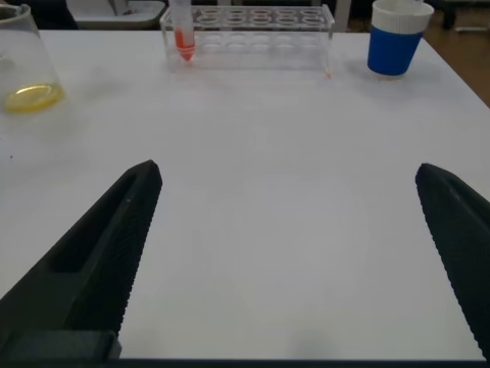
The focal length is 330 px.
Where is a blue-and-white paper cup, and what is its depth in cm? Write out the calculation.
Position in the image: (401, 15)
Edges: (371, 35), (419, 39)
Span in pixels = sqrt((419 - 371)^2 + (39 - 35)^2) = 48 px
Physical span: about 6.2 cm
Depth = focal length * physical span / span in pixels = 330 * 6.2 / 48 = 42.6 cm
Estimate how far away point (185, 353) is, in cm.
21.4
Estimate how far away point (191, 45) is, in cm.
47.9
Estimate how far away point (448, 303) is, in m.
0.241
